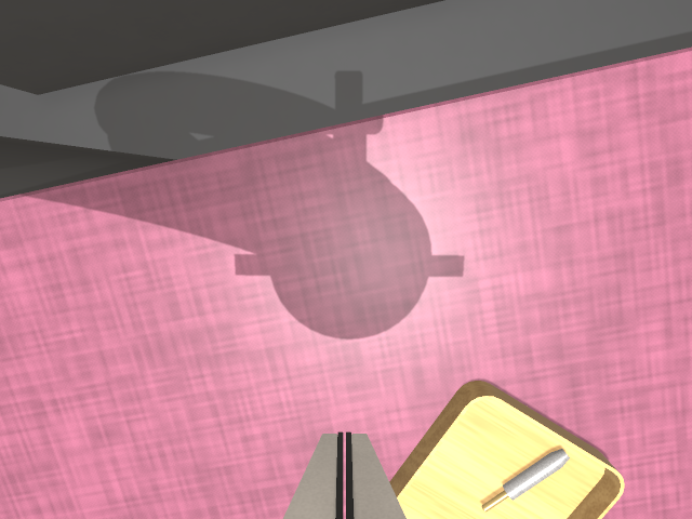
real distance the plug at column 530, row 477 to the surface at column 644, row 142 ... 0.196 meters.
3D distance between the tray at column 496, row 461 and the surface at column 35, row 188 ... 0.371 meters.
range the surface at column 386, row 278 to the surface at column 54, row 416 ... 0.219 meters.
measured depth of the plug at column 530, row 477 ... 0.238 meters.
the surface at column 386, row 278 depth ... 0.229 meters.
range to the tray at column 496, row 461 ... 0.245 meters.
sensor-to-surface at column 53, row 353 distance ... 0.241 meters.
